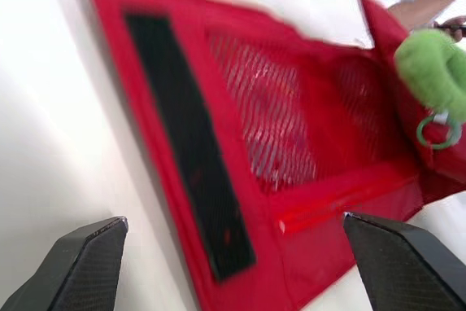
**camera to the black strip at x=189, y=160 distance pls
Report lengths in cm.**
11.8

